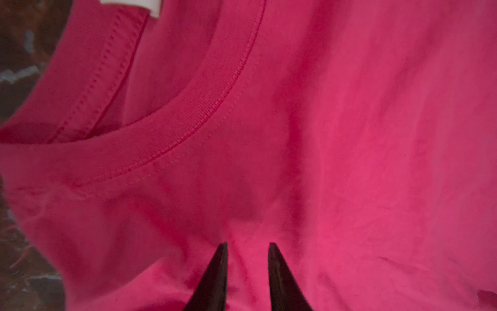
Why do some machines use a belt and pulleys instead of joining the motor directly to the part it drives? A belt and pulleys can carry power to a part some way off and change its speed or turning force.
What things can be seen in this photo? A pink shirt with a small white tag is lying on a dark surface, with two dark gripper fingers at the bottom edge.
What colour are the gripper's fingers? Black or very dark
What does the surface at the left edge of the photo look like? It is dark and mottled, with lighter vein-like streaks similar to marble.
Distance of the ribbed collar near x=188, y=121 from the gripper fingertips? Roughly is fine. ~74mm
